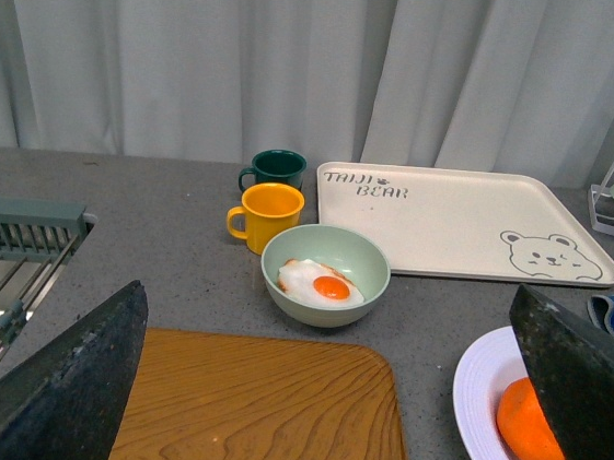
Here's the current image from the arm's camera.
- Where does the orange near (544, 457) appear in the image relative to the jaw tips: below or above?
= below
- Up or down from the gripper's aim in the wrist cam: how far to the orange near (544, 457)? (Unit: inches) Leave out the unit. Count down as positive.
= +9.2
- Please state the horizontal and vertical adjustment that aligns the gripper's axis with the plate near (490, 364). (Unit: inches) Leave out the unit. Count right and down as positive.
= +6.8, +9.4
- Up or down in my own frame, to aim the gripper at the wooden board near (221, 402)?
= down
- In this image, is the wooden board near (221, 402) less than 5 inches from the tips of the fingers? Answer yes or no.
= no
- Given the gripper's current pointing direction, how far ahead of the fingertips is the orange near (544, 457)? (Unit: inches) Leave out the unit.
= 4.0
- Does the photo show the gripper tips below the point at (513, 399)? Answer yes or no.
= no
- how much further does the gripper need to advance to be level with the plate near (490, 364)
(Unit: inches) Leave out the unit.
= 7.4
